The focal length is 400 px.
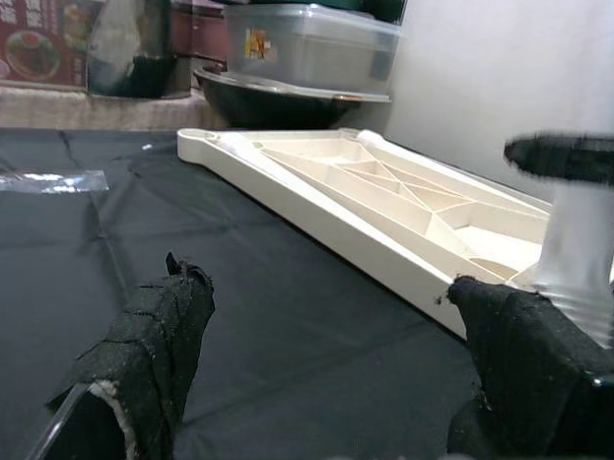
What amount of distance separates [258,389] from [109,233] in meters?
0.20

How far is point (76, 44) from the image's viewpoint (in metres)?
0.81

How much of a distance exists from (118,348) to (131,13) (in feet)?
3.23

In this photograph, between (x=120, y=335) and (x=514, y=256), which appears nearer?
(x=120, y=335)

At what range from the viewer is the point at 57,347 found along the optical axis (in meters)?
0.22

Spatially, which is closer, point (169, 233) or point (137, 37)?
point (169, 233)

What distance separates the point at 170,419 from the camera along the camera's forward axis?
7.8cm

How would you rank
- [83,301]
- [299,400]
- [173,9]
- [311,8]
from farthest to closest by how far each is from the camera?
1. [173,9]
2. [311,8]
3. [83,301]
4. [299,400]

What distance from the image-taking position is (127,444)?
0.06 metres

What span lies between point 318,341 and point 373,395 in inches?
1.99

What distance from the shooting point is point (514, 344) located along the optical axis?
78 mm

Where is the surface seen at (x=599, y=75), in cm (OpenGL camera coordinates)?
(44.4, 23.5, -60.1)

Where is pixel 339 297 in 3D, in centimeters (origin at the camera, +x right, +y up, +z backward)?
(2.6, -5.4, -31.5)

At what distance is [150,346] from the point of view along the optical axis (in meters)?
0.07

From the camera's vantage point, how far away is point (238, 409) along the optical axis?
20.8cm

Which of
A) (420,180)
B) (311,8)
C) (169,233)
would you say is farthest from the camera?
(311,8)

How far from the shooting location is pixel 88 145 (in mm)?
543

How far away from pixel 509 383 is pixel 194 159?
0.52 metres

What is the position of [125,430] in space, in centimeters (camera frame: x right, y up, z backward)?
(-2.8, -3.1, -6.3)

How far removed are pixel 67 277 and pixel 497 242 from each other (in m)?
0.42

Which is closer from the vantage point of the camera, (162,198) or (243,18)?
(162,198)

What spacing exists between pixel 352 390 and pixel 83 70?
0.89 metres

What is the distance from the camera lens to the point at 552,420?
6.6 centimetres
